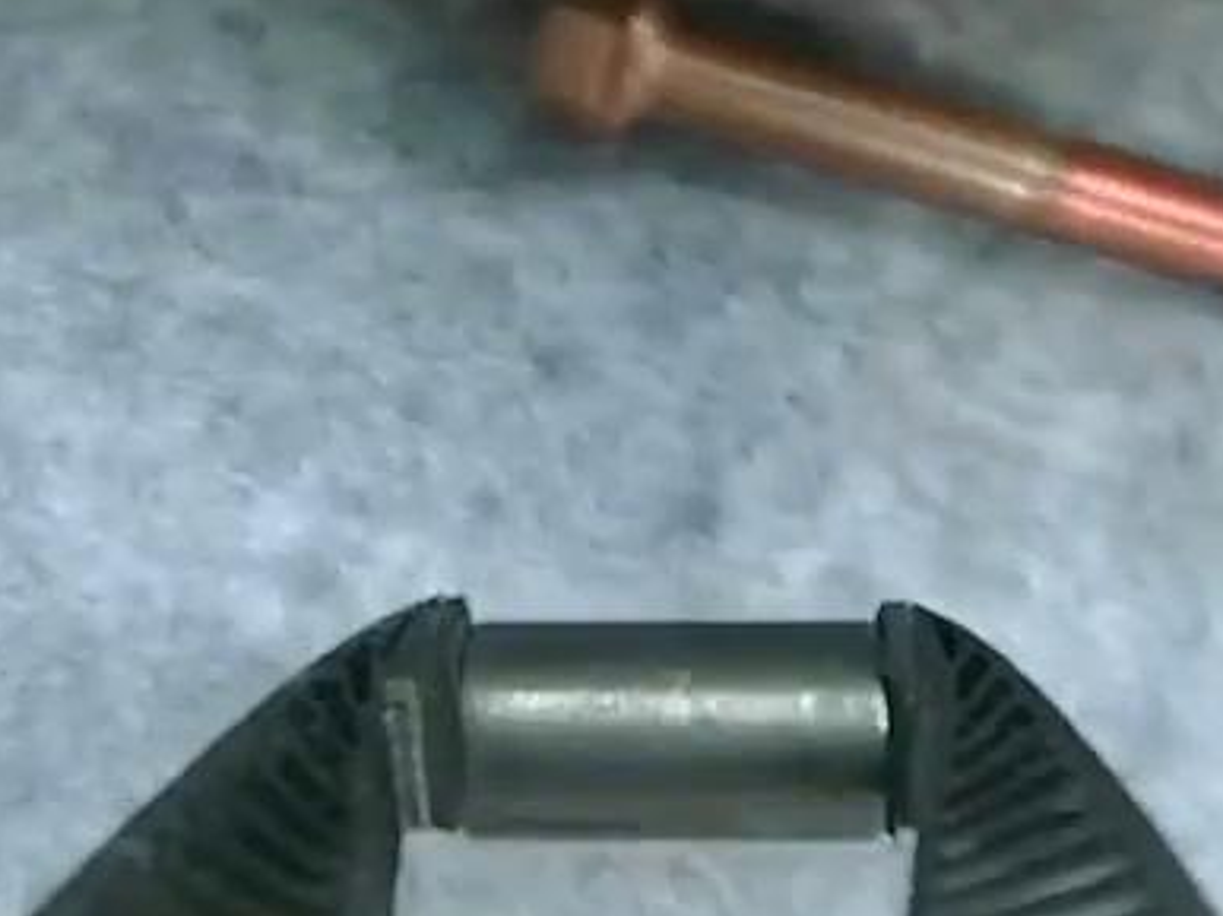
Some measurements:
(1) If I drew a straight line from the sleeve at pixel (666, 740) to the bolt at pixel (914, 160), how long would it be? Give it in inches. A rough figure will do. Just the number.
Solution: 2
(2) Does the sleeve fit in 1.4 inches of space side to side? (Y/N)
Solution: Y
(3) What's the depth to the sleeve? Give it in inches. A rough figure will do. Just the number.
Solution: 4
